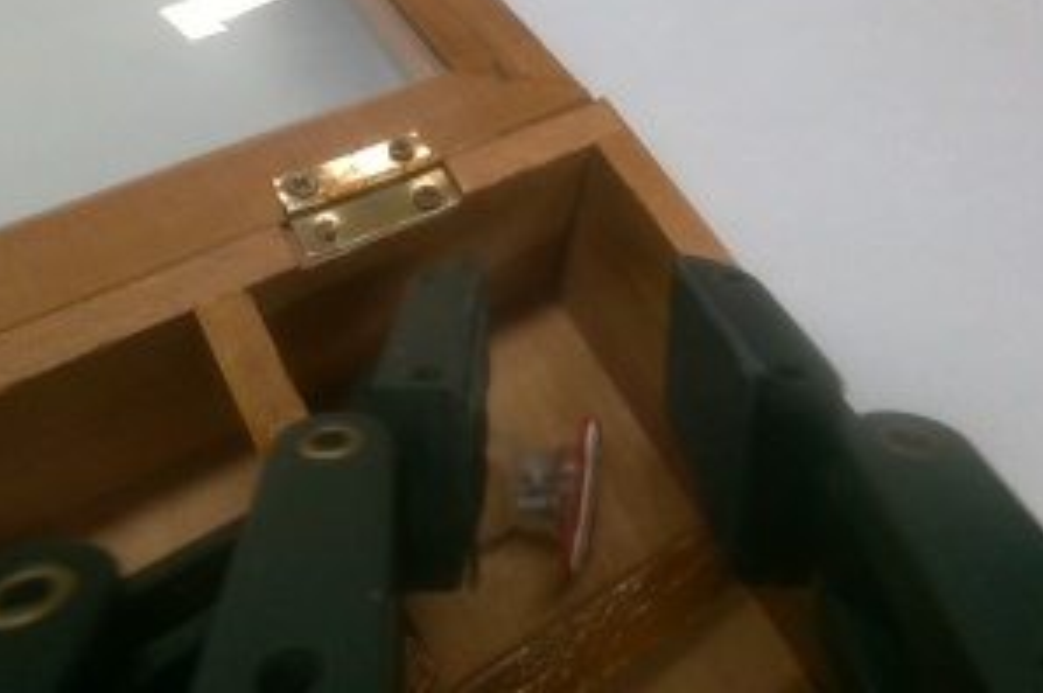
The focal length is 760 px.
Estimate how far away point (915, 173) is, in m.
0.191
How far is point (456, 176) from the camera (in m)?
0.115
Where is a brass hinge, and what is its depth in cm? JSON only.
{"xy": [362, 194], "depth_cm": 11.2}
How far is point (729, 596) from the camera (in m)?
0.128
